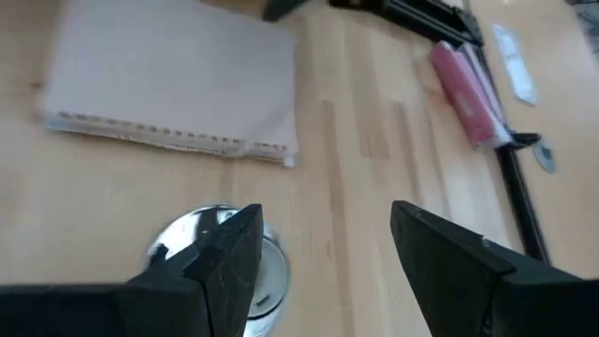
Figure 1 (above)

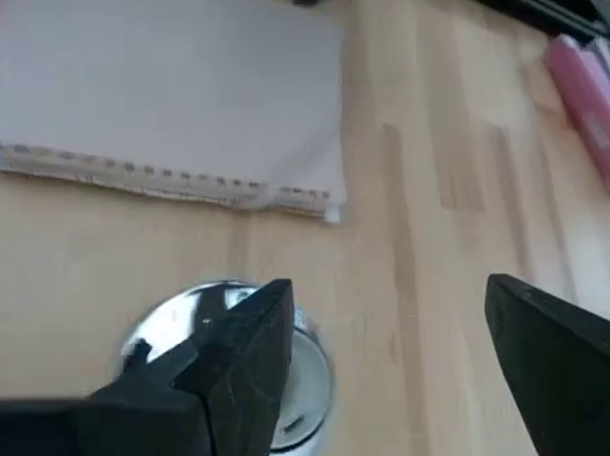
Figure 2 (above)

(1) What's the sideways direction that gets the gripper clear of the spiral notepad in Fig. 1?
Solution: right
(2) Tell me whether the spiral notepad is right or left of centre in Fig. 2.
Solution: left
